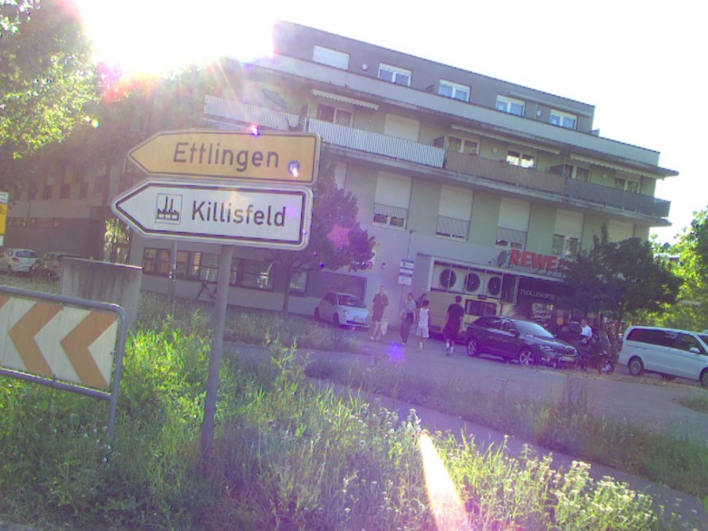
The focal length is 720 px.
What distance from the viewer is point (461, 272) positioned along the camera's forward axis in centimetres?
3895

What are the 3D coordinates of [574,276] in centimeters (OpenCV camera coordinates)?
(1181, 59, 3894)

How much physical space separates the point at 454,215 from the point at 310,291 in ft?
30.4

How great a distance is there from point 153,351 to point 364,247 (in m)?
23.4

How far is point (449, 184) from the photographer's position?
39313 mm

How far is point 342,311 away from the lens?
103 feet

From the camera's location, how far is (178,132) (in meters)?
28.9

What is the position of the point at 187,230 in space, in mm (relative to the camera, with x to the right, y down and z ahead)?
(-1149, -232, 4931)

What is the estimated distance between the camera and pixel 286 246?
4747 mm

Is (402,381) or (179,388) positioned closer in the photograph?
(179,388)

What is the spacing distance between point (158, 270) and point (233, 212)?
3457cm

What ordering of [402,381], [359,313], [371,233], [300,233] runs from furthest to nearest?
[371,233]
[359,313]
[402,381]
[300,233]

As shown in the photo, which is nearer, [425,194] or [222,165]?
[222,165]

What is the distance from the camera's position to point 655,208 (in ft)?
141

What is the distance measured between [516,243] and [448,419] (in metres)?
33.5

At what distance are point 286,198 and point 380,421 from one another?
201 cm

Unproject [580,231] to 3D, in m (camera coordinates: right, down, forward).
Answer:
(13.38, -1.89, 43.05)

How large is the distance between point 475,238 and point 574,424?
31740 millimetres

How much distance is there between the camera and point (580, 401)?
10.4 meters

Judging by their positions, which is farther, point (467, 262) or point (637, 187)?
point (637, 187)

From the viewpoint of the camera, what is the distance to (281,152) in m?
30.3

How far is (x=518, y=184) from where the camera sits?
3949 cm

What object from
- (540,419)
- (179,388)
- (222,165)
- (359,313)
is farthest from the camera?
(222,165)
